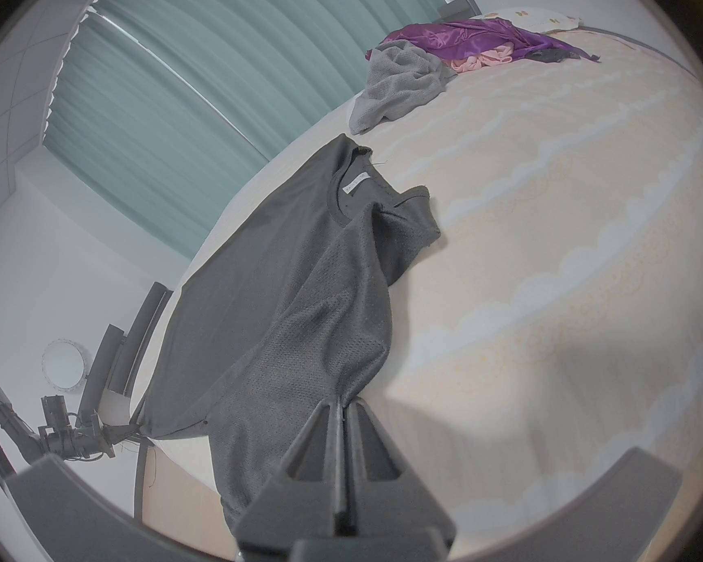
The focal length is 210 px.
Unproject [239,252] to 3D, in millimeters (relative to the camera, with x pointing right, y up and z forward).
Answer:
(-192, 51, 332)

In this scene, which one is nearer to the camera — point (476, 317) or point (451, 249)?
point (476, 317)

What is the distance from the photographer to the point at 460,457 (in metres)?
0.062

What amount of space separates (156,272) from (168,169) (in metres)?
1.161

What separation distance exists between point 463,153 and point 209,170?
198.1 centimetres

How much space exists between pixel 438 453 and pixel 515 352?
2.04 inches

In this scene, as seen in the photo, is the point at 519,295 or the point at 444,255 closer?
the point at 519,295

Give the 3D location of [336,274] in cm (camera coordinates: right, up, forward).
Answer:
(-0.8, 0.4, 11.5)

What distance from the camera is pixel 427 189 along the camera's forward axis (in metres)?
0.144

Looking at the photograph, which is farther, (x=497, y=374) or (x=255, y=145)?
(x=255, y=145)

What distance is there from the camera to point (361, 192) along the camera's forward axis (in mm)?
202

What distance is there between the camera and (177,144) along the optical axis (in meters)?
1.193

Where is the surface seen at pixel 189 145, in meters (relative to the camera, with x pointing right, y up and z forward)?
(-1.271, 1.109, 1.229)

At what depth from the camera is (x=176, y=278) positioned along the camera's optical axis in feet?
6.508

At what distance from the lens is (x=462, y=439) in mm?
65

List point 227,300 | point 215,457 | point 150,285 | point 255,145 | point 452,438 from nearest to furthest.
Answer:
point 452,438 → point 215,457 → point 227,300 → point 255,145 → point 150,285

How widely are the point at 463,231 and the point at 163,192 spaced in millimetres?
2458

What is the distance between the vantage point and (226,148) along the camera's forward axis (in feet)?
4.303

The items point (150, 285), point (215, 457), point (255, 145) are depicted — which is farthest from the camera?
point (150, 285)

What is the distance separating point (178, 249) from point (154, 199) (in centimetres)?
71.1

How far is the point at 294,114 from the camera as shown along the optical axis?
119.6 cm

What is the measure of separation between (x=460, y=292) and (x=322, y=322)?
0.075 meters

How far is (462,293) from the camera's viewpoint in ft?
0.331
